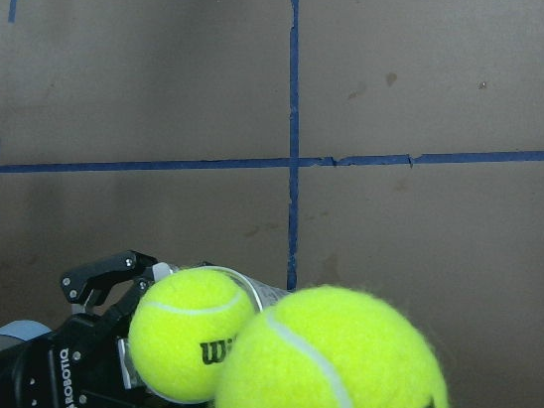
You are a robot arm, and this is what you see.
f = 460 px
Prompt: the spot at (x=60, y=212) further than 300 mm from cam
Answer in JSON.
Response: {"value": true}

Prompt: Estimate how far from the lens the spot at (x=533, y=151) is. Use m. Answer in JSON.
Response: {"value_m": 0.455}

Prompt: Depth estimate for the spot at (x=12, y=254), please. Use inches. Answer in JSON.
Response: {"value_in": 23.2}

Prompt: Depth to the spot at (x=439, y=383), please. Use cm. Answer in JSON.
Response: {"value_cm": 13.9}

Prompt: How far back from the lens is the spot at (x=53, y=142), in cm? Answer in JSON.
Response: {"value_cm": 59.5}

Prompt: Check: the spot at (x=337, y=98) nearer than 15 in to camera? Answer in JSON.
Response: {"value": false}

